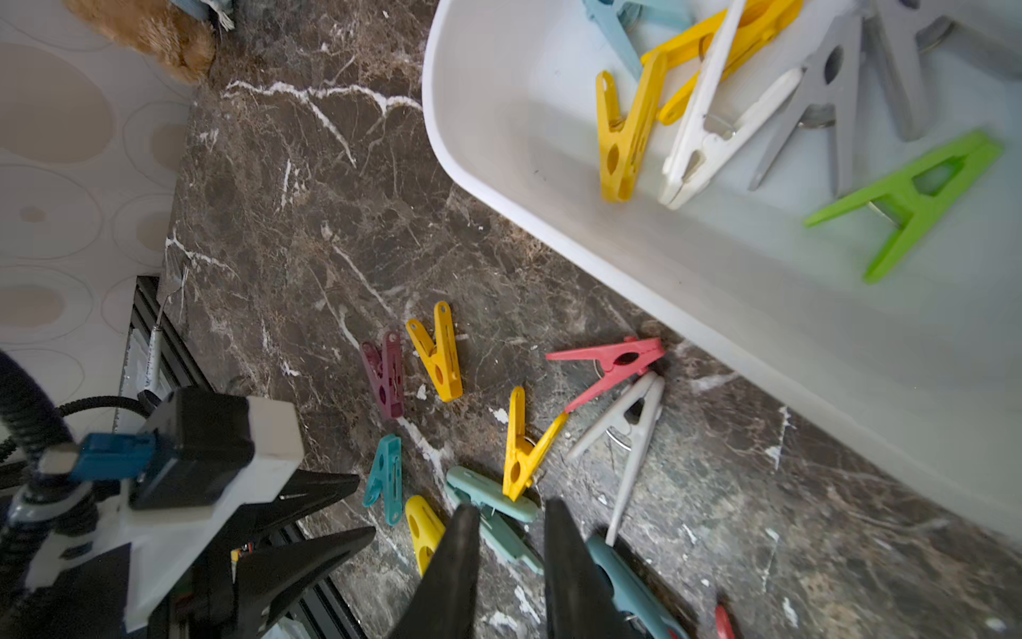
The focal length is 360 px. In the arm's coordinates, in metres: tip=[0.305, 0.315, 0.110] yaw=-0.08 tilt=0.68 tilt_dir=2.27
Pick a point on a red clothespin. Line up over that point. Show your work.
Red clothespin: pixel (626, 360)
Spot straight below the gripper: (599, 435)
Gap right in the picture ≈ 0.009 m
Gap up in the picture ≈ 0.032 m
Picture right, in the arm's axes = (cos(yaw), sin(yaw)) = (cos(-0.08), sin(-0.08)) = (0.997, -0.080)
Picture up, in the arm's axes = (-sin(yaw), cos(yaw)) = (0.080, 0.997)
Move = gap right × picture right + gap up × picture up = 0.009 × (0.997, -0.080) + 0.032 × (0.080, 0.997) = (0.012, 0.031) m
Target = tip + move = (0.305, 0.315) + (0.012, 0.031) = (0.317, 0.346) m
Length of the move = √(0.012² + 0.031²) = 0.033 m
Lined up already (within 0.02 m)? 0.033 ≥ 0.02, so no
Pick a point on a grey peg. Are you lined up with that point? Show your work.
Grey peg: pixel (828, 89)
Spot straight below the gripper: (599, 435)
Gap right in the picture ≈ 0.080 m
Gap up in the picture ≈ 0.125 m
Picture right, in the arm's axes = (cos(yaw), sin(yaw)) = (cos(-0.08), sin(-0.08)) = (0.997, -0.080)
Picture up, in the arm's axes = (-sin(yaw), cos(yaw)) = (0.080, 0.997)
Move = gap right × picture right + gap up × picture up = 0.080 × (0.997, -0.080) + 0.125 × (0.080, 0.997) = (0.090, 0.118) m
Target = tip + move = (0.305, 0.315) + (0.090, 0.118) = (0.395, 0.433) m
Length of the move = √(0.090² + 0.118²) = 0.148 m
Lined up (within 0.02 m)? 0.148 ≥ 0.02, so no
